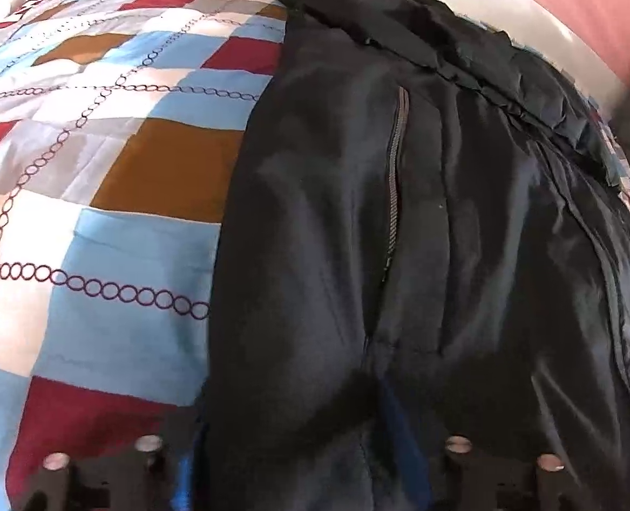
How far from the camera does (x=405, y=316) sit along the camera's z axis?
12.5 centimetres

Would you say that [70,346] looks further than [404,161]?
No

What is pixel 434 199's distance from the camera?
166 mm

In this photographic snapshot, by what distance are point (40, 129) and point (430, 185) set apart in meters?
0.232

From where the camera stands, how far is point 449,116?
214mm

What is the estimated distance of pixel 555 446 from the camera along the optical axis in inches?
3.82

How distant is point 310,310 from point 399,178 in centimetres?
9.6

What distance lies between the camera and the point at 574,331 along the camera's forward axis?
0.138 meters

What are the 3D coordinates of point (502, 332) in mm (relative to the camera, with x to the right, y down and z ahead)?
(90, 34, 138)

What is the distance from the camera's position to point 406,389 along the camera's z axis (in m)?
0.102

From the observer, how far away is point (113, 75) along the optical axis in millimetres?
183

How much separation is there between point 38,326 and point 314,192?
0.126m

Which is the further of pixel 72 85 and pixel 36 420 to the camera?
pixel 72 85

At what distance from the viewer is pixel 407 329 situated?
0.123 metres

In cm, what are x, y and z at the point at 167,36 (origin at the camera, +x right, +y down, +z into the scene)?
(-12.7, -20.3, 23.0)

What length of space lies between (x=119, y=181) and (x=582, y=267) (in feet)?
0.900

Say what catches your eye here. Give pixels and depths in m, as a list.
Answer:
- checked bedspread [35,203]: 0.118 m
- large black jacket [414,223]: 0.150 m

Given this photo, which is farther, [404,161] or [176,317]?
[404,161]
